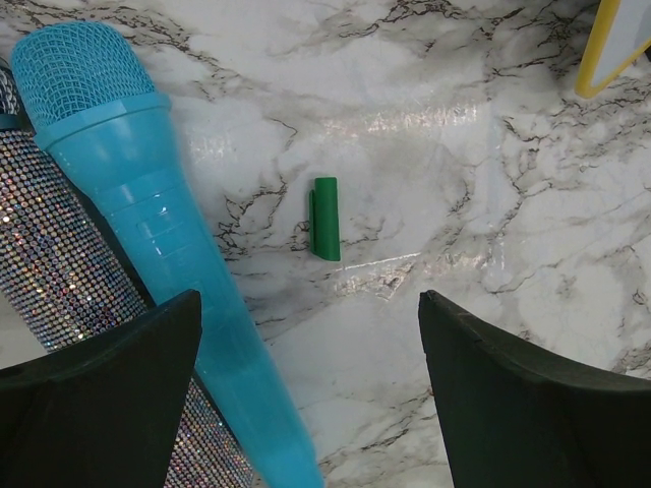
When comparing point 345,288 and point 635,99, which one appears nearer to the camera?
point 345,288

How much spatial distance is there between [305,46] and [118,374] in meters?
0.17

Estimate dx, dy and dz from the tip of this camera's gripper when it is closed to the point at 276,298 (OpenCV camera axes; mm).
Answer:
(-21, 7, 58)

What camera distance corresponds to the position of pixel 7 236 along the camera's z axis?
5.50 inches

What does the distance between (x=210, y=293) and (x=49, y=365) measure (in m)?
0.09

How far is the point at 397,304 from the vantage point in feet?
0.73

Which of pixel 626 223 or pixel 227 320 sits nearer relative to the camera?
pixel 227 320

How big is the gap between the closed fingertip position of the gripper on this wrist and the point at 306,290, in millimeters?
61

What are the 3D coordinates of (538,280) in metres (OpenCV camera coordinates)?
(0.129, 0.019, 0.243)

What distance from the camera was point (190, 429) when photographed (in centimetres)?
17.3

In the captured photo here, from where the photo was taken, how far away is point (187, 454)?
17.5 centimetres

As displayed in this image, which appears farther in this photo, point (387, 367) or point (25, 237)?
point (387, 367)

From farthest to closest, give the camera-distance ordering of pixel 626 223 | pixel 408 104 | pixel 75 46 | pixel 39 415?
pixel 626 223
pixel 408 104
pixel 75 46
pixel 39 415

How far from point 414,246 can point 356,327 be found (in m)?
0.06

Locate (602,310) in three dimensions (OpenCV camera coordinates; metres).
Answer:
(0.180, 0.041, 0.259)

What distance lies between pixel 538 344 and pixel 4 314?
292 millimetres

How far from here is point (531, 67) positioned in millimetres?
219

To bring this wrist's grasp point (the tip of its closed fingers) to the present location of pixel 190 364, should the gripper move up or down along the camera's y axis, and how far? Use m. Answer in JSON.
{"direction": "down", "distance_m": 0.020}

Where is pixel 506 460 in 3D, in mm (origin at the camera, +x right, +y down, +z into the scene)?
(35, 42, 78)

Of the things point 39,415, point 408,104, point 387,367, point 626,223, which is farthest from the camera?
point 626,223

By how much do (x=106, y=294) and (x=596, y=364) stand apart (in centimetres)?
29.5

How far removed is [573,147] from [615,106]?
0.123 feet

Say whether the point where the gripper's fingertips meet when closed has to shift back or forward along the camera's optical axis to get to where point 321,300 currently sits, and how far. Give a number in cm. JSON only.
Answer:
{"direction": "forward", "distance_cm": 6.4}

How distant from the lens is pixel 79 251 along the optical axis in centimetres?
15.2

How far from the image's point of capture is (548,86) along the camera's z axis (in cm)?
22.4

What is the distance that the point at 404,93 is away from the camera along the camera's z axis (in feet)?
0.67

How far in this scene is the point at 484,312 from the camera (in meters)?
0.24
